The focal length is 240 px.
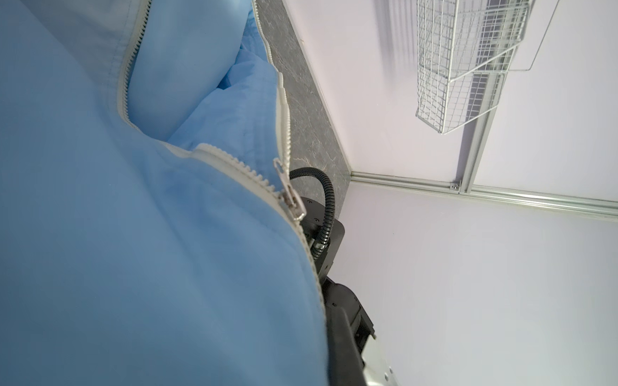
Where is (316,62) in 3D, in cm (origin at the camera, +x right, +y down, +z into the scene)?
(1.9, -30.8, 59.5)

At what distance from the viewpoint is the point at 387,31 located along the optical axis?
477 millimetres

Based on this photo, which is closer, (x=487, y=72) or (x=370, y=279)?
(x=487, y=72)

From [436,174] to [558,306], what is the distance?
1.426 feet

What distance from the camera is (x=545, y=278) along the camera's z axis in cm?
61.7

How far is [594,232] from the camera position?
0.613m

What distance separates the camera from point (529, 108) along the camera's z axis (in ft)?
1.582

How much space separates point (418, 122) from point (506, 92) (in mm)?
198

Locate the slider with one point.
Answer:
(292, 200)

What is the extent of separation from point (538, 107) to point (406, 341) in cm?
62.7

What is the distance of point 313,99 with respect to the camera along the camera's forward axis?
601 mm

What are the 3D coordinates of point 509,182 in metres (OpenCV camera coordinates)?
(0.590, -0.029, 0.682)

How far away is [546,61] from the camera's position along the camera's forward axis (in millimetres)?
401

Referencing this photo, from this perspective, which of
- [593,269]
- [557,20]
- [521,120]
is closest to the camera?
[557,20]

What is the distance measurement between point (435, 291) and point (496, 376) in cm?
21.3

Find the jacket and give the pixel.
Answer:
(121,237)

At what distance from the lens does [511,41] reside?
0.372 meters

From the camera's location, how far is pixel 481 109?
0.500 meters

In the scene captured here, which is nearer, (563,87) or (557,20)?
(557,20)
